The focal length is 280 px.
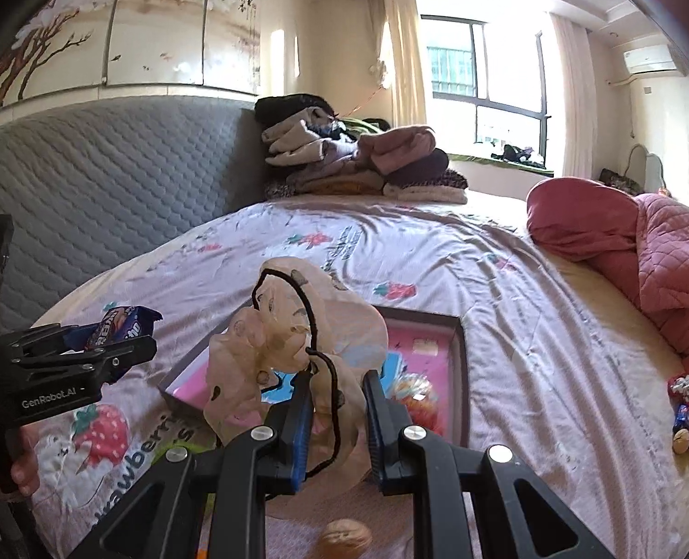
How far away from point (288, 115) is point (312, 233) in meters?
0.96

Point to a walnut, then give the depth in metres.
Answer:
(346, 539), 0.121 metres

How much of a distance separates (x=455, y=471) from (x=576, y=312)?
1.503 ft

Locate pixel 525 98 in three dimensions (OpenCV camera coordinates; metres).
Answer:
(2.172, -2.259, 2.370)

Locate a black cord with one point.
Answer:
(313,322)

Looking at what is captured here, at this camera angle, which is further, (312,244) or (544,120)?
(544,120)

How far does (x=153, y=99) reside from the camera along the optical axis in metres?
0.71

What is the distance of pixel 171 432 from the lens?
21.6 cm

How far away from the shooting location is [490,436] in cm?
20.8

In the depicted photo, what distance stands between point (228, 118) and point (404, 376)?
1384 mm

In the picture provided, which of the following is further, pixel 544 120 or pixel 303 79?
pixel 544 120

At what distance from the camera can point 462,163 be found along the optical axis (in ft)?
8.04

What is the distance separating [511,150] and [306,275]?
10.541 feet

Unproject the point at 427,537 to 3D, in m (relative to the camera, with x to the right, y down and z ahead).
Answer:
(0.017, 0.050, 0.036)

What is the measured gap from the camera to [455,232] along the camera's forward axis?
2.358 feet

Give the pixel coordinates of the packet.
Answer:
(117, 328)

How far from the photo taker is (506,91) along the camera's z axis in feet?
7.94

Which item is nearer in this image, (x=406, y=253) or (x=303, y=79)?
(x=406, y=253)

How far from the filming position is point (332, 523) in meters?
0.13

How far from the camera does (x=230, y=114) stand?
1.14m
